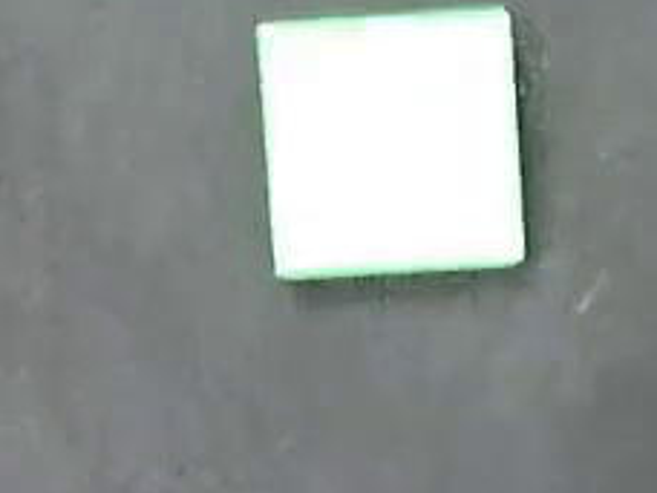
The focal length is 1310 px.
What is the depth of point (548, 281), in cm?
20.2
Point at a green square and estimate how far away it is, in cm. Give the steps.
Location: (393, 142)
Edges: (384, 14), (403, 276)
Size in pixels = √((403 - 384)² + (276 - 14)²) = 263 px
Physical size ≈ 3.9 cm
Depth = focal length · physical size / size in pixels = 1310 · 3.9 / 263 = 19.4 cm
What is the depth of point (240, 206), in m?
0.201
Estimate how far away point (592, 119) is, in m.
0.201
